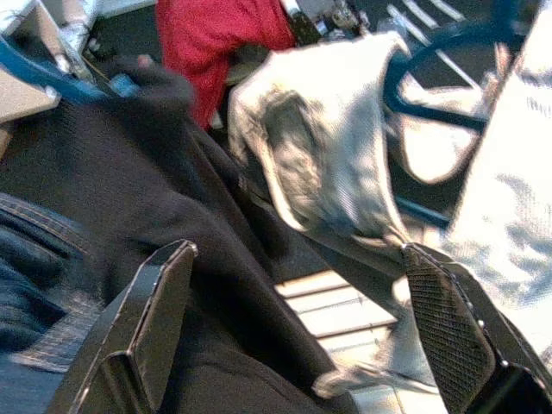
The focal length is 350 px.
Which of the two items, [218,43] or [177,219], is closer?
[177,219]

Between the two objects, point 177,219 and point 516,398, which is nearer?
point 516,398

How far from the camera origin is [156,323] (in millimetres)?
76

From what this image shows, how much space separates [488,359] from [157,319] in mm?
68

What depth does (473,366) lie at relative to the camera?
71mm

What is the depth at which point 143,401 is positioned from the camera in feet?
0.254

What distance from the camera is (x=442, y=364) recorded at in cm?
8.2

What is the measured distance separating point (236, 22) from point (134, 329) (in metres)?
1.065

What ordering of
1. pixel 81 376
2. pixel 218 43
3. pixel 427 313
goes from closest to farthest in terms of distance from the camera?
1. pixel 81 376
2. pixel 427 313
3. pixel 218 43

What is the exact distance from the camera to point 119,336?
6.9 cm

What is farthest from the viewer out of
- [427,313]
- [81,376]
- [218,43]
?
[218,43]

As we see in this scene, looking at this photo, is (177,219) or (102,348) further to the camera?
(177,219)

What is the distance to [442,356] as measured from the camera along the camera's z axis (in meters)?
0.082

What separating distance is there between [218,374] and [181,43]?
1.041 meters

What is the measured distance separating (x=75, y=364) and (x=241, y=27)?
1059mm

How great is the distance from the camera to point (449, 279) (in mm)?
84

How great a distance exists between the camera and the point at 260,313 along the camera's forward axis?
0.135 meters

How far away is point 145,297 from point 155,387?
0.066 ft

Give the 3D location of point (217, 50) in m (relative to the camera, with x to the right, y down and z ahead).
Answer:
(-0.169, -0.438, 0.982)

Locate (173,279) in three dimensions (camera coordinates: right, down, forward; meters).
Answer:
(-0.026, 0.018, 0.089)

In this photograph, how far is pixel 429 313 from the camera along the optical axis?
91 millimetres

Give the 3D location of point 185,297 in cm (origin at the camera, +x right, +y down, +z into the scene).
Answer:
(-2.6, 2.5, 9.9)
